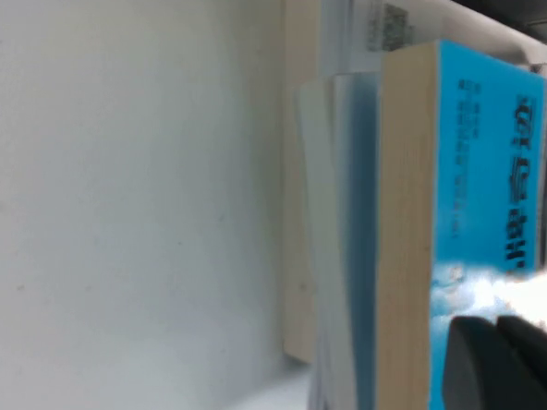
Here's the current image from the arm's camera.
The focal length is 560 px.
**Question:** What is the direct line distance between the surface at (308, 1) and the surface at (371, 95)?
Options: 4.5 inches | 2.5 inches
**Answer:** 2.5 inches

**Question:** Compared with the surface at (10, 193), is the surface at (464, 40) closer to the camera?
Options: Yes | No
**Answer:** No

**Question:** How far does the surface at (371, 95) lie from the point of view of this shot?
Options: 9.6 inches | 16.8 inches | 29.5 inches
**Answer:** 9.6 inches

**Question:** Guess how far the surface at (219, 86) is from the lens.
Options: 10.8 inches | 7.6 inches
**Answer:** 10.8 inches

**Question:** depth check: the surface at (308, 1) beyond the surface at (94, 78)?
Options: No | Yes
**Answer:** Yes

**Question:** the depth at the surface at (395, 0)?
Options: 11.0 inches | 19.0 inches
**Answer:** 11.0 inches

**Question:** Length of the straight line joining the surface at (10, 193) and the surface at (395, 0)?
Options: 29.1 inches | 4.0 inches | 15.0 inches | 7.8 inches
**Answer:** 7.8 inches

